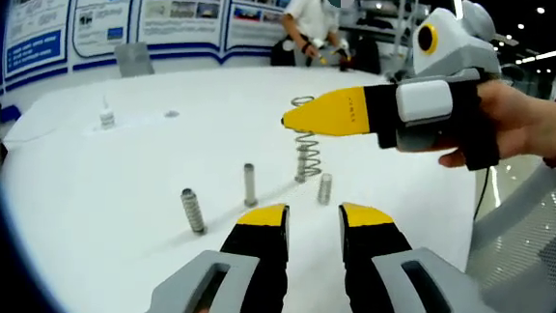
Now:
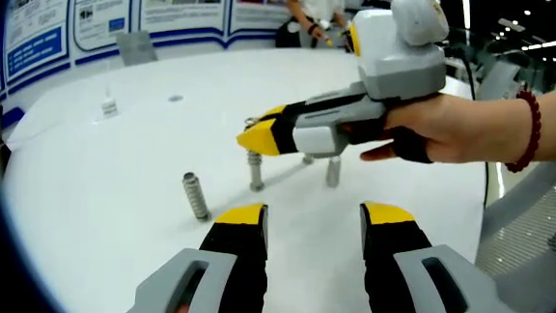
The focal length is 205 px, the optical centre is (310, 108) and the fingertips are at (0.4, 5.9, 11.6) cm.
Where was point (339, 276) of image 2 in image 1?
[329, 285]
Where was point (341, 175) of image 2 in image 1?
[331, 193]
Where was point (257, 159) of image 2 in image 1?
[251, 176]
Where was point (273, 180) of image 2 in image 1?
[267, 197]
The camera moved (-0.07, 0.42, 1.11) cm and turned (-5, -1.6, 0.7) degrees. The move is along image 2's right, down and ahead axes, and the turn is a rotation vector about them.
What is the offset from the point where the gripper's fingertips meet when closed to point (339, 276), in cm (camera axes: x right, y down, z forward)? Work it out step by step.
Match in image 1: (329, 285)
Lens distortion: too large to triangulate
Depth ≈ 12.9 cm
Right of the camera ≈ 2.5 cm
Down from the camera ≈ 14.2 cm
From the fingertips = (right, down, depth) - fingertips = (2.5, 14.2, 12.9) - (0.4, 5.9, 11.6) = (2.1, 8.3, 1.3) cm
Would the fingertips close on that exact spot? no
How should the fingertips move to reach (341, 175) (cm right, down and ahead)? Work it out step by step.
Match in image 1: (331, 193)
Lens distortion: small
Corrected for the turn = (331, 193) rotated by (5, 1.6, -0.7) degrees = (337, 173)
Parallax in x = 337 - 341 = -4 px, too small to triangulate
Depth ≈ 25.9 cm
Right of the camera ≈ 4.1 cm
Down from the camera ≈ 8.9 cm
From the fingertips = (right, down, depth) - fingertips = (4.1, 8.9, 25.9) - (0.4, 5.9, 11.6) = (3.7, 3.0, 14.3) cm
Would the fingertips close on that exact spot? no
